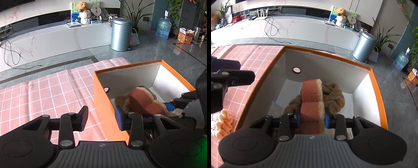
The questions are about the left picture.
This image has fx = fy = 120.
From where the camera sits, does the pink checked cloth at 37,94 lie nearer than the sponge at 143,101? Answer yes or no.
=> no
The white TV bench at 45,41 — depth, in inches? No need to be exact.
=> The white TV bench at 45,41 sits about 46 inches away.
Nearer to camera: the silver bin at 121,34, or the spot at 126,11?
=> The nearer one is the silver bin at 121,34.
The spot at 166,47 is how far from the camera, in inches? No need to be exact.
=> I'd estimate 68 inches.
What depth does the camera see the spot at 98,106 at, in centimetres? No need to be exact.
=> Maybe 27 centimetres.
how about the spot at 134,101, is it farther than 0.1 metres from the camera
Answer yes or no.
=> yes
